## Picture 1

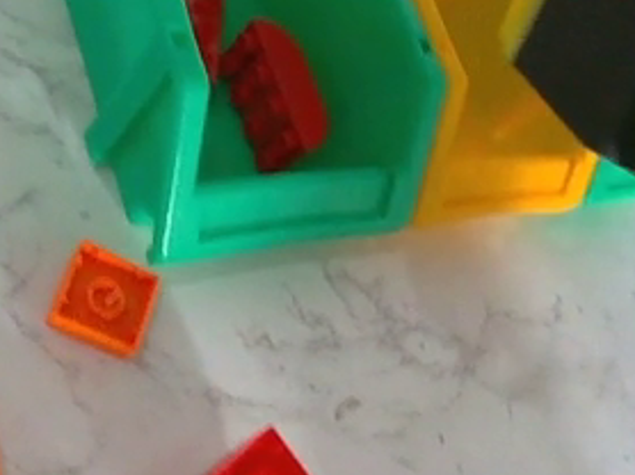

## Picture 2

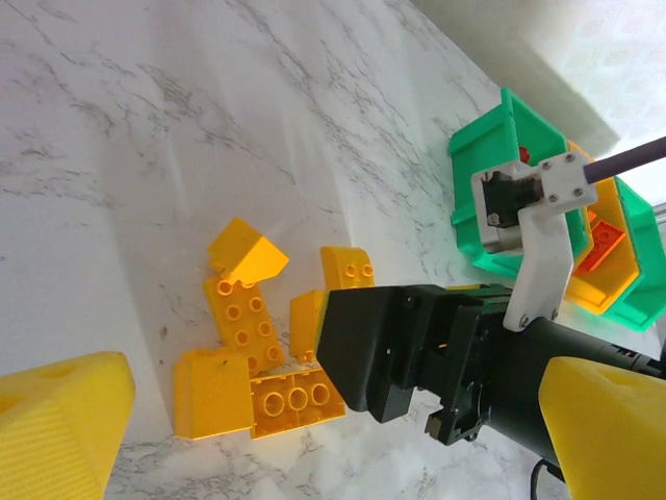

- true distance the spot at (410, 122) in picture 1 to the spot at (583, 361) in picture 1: 175 millimetres
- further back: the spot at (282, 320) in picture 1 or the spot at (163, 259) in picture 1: The spot at (282, 320) in picture 1
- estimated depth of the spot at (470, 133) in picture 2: 435 millimetres
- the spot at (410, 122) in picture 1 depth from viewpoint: 355 millimetres
